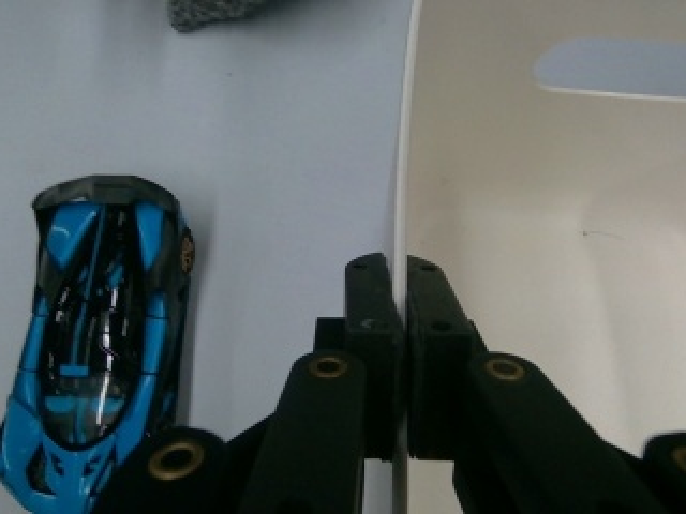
closest to lens, point [174, 350] or point [667, 54]	Point [174, 350].
Euclidean point [48, 358]–point [479, 168]	21.2 cm.
measured depth of point [106, 95]	26.9 cm.
